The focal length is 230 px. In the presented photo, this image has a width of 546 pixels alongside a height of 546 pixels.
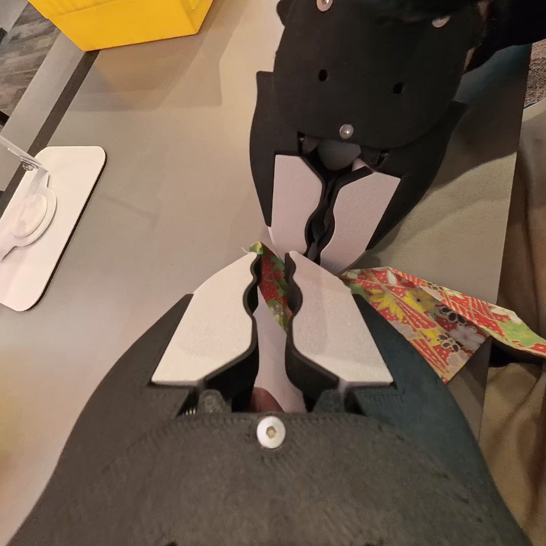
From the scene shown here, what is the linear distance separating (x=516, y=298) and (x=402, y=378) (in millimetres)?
213

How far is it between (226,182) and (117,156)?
0.180m

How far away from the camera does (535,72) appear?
0.836 meters

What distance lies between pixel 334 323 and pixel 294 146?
0.085m

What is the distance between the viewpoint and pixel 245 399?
0.161m

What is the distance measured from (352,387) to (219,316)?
4.8 centimetres

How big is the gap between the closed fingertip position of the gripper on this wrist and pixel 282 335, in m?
0.064

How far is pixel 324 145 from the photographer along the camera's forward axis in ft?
0.390

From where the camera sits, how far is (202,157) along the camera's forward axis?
0.247m

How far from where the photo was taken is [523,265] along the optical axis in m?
0.186

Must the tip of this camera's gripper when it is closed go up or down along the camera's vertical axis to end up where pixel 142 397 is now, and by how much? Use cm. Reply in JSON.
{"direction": "down", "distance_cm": 4.3}

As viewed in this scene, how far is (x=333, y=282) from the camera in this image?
0.330 feet

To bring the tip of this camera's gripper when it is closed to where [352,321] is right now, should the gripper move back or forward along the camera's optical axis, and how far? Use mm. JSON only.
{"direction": "back", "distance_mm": 62}

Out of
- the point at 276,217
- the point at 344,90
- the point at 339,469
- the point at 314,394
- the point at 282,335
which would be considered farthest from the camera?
the point at 282,335

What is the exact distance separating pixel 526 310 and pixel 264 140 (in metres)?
0.245

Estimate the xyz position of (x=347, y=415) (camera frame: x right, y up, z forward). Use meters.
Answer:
(0.017, -0.032, 0.052)

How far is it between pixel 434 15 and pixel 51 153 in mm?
482

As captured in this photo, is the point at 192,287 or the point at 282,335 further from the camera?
the point at 192,287

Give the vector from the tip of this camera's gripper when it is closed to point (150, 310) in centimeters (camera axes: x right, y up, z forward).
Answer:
(-11.4, -4.6, 7.0)

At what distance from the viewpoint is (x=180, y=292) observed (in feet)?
0.683

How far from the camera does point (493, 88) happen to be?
17.0 cm

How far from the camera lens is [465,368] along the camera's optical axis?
0.131m

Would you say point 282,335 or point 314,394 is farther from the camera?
point 282,335

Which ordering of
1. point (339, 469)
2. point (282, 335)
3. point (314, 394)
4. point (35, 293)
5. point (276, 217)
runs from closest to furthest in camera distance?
1. point (339, 469)
2. point (314, 394)
3. point (276, 217)
4. point (282, 335)
5. point (35, 293)

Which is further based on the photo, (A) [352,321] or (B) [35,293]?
(B) [35,293]

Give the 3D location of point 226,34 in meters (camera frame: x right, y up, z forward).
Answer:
(-0.060, 0.306, 0.294)

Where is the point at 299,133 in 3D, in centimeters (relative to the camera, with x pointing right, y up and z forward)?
(1.3, 6.7, 11.1)
